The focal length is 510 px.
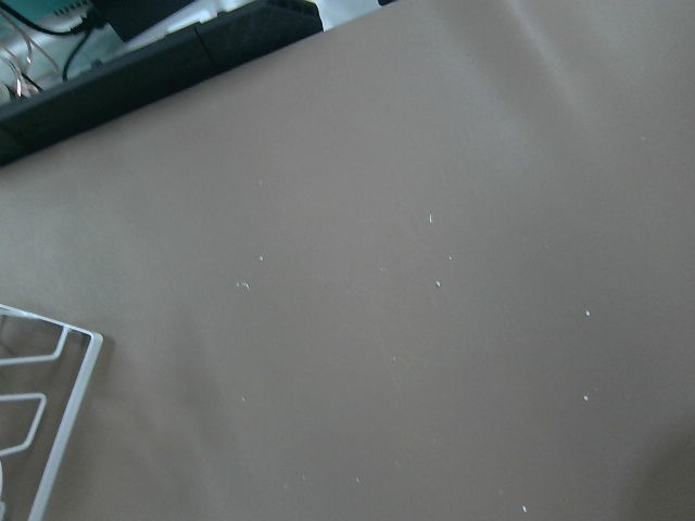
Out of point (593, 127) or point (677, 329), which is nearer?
point (677, 329)

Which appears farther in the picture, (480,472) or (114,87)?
(114,87)

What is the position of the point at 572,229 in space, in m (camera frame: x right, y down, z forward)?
(0.183, -0.028, 0.410)

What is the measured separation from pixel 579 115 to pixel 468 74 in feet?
0.33

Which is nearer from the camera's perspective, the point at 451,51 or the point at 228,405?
the point at 228,405

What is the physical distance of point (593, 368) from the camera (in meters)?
0.39

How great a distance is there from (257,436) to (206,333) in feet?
0.30

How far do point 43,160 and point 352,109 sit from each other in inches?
11.24

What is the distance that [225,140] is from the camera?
1.478 feet

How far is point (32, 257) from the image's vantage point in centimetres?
44.3

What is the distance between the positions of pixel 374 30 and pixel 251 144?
154mm

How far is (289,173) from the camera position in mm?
440

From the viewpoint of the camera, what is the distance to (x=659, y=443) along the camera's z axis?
0.37 m

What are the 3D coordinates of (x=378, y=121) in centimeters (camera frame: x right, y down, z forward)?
(2.7, -12.5, 44.3)

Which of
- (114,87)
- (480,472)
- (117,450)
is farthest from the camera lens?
(114,87)

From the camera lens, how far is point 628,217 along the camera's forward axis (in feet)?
1.34

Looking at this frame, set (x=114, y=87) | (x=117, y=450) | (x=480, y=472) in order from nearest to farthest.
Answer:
(x=480, y=472) < (x=117, y=450) < (x=114, y=87)

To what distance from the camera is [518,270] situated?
0.41 m

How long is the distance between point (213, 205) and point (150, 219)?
5.7cm

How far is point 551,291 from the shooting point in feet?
1.32

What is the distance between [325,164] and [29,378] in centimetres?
30.7

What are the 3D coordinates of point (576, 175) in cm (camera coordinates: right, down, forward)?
(18.9, -7.3, 41.9)

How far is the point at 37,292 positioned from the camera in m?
0.43
